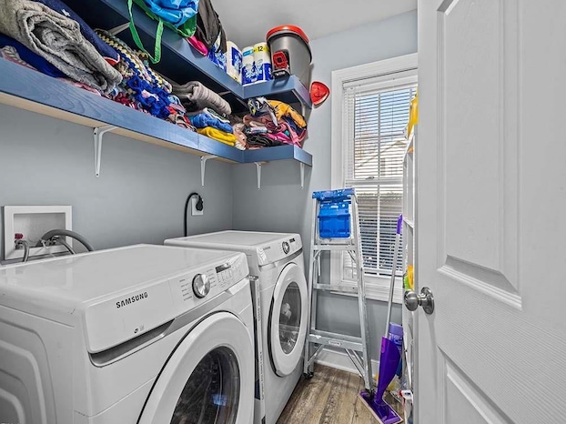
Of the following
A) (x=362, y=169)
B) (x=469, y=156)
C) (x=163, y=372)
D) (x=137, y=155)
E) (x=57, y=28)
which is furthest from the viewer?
(x=362, y=169)

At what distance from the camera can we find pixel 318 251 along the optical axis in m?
2.01

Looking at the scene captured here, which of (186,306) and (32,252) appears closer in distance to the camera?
(186,306)

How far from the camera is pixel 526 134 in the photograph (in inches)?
16.1

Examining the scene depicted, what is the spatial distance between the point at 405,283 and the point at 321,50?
1.90 m

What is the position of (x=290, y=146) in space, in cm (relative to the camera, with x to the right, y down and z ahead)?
(6, -47, 189)

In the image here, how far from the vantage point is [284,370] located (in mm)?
1425

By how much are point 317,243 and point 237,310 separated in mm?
1115

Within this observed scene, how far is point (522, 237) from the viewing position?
417 mm

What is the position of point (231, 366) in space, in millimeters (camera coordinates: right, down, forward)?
(-193, 580, 997)

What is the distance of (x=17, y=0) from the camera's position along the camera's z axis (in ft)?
2.70

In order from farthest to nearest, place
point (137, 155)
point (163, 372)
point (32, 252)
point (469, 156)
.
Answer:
point (137, 155), point (32, 252), point (163, 372), point (469, 156)

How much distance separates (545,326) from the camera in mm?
370

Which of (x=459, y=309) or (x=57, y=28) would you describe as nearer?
(x=459, y=309)

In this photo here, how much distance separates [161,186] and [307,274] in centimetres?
130

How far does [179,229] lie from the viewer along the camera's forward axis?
6.22ft

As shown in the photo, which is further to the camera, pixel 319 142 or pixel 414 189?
pixel 319 142

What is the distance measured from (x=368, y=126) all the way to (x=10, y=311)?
7.19 feet

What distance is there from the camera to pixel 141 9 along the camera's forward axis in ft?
3.89

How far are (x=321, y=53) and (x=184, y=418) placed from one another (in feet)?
8.04

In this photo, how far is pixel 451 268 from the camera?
63 cm

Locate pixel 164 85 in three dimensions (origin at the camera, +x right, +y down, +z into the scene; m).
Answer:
(-0.61, -0.66, 1.39)

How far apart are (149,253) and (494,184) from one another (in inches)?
48.1
